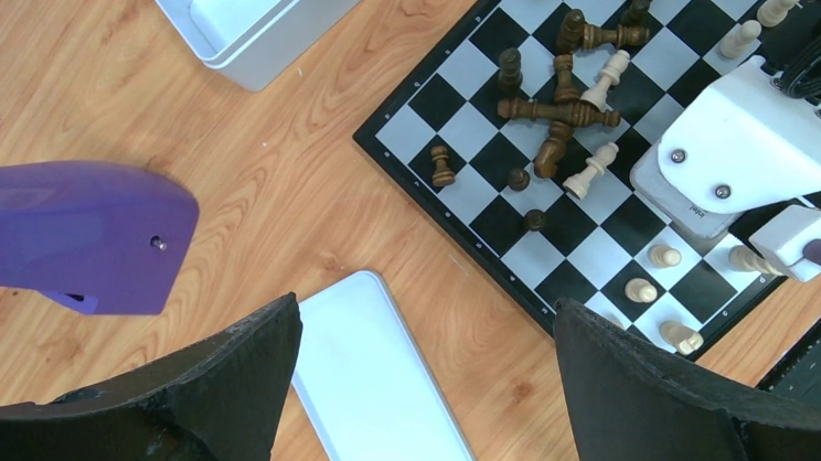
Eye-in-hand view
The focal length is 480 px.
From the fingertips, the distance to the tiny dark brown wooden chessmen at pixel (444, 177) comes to twenty centimetres.
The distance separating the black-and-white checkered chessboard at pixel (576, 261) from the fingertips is twenty-one centimetres.
